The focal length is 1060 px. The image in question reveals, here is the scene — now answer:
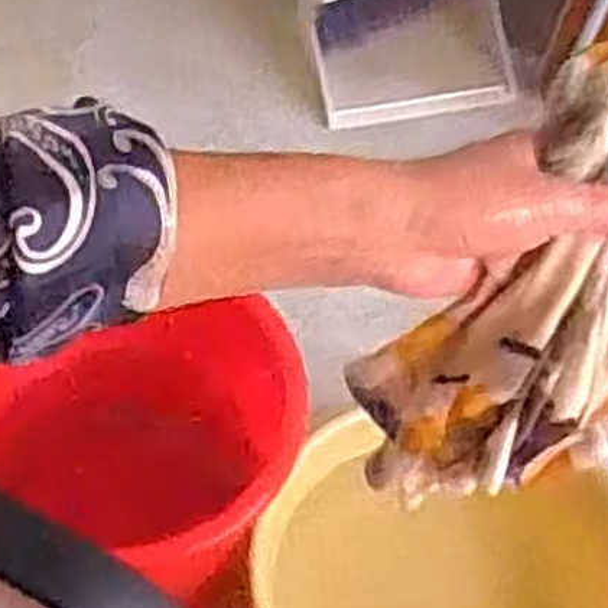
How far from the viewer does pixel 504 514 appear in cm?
103.3

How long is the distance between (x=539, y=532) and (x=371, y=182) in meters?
0.648

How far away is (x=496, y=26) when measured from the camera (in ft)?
4.977

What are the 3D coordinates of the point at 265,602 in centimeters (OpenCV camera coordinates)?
(-4.0, 29.9, 105.8)

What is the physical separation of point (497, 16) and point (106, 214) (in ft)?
3.967

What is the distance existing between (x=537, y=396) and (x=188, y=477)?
0.580 meters

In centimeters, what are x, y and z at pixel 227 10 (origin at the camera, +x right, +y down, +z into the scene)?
(-13.8, -51.4, 188.2)

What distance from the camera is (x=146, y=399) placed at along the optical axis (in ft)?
3.420

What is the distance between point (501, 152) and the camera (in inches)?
19.35

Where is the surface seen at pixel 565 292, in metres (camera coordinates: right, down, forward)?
(0.118, -0.005, 0.510)

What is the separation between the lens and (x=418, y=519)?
105.4 centimetres

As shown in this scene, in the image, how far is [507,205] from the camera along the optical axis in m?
0.479

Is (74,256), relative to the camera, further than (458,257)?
No

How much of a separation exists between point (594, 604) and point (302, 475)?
28.9 centimetres

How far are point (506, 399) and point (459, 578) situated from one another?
563 mm

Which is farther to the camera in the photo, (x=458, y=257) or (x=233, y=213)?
(x=458, y=257)

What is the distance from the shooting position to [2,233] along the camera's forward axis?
0.391 meters

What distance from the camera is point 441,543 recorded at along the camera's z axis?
104.6 centimetres

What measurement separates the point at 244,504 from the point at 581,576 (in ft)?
1.133

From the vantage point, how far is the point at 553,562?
1013 mm
